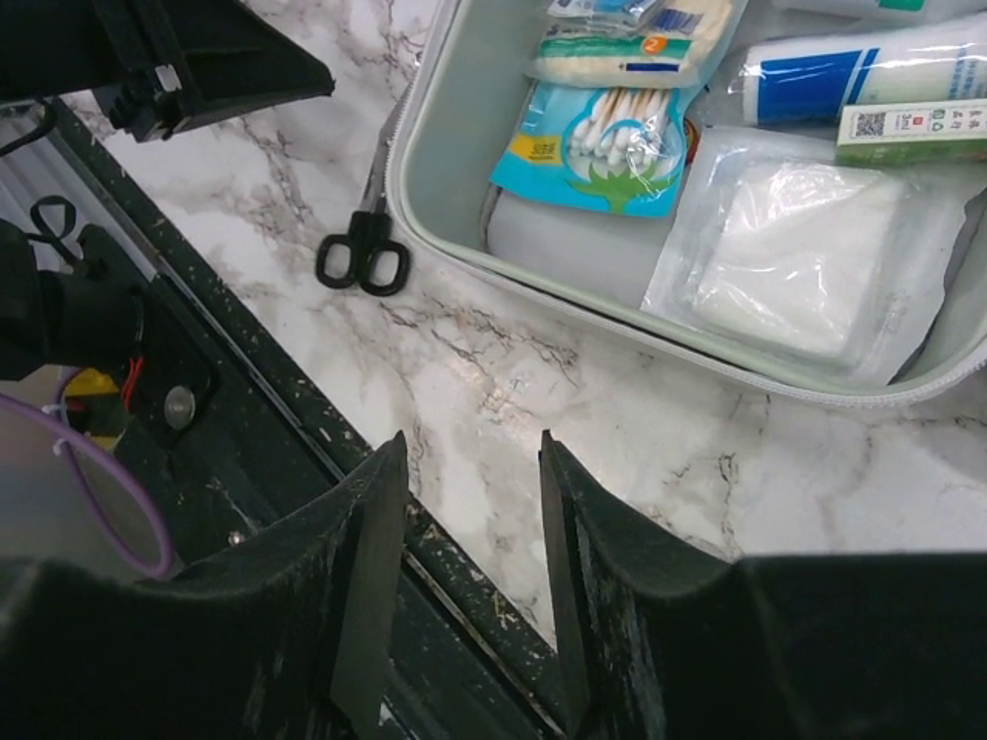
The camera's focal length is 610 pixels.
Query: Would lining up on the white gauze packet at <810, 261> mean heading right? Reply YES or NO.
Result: YES.
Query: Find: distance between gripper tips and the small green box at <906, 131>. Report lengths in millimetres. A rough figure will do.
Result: Roughly 189 mm.
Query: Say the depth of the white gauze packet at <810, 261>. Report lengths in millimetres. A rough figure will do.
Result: Roughly 233 mm.
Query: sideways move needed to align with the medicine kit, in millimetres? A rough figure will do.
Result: Right by 89 mm.
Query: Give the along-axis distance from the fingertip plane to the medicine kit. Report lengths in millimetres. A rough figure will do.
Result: Roughly 154 mm.
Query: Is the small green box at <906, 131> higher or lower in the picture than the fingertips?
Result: Higher.
